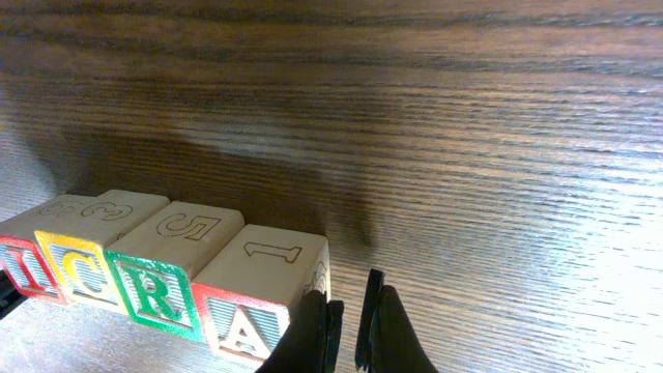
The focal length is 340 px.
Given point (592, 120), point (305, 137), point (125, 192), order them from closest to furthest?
point (592, 120) → point (305, 137) → point (125, 192)

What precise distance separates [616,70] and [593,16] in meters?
0.012

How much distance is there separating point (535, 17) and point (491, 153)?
0.098ft

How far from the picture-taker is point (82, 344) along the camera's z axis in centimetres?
20.8

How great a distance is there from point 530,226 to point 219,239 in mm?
88

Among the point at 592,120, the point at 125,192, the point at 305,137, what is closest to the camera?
the point at 592,120

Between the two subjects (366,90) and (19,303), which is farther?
(19,303)

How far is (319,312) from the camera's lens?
76 mm

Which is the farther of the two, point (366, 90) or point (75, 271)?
point (75, 271)

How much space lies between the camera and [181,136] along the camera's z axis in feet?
0.360

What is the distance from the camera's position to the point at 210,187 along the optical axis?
0.378 feet

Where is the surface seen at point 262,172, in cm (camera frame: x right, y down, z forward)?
(-2.1, -0.4, 10.6)

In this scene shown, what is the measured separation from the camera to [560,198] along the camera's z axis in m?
0.080

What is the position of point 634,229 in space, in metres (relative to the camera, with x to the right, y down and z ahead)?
(0.072, 0.010, 0.078)

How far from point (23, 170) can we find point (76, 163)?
37 millimetres

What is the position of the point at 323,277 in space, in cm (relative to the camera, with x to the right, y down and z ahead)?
(-0.2, 2.9, 10.8)

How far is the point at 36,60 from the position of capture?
0.381ft

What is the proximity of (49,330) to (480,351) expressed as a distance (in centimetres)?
25.6

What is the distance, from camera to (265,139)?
0.328ft

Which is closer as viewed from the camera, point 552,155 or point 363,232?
point 552,155

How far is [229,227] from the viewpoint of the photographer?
0.109 metres

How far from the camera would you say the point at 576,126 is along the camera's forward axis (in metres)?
0.073

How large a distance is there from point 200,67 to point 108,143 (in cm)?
5.4
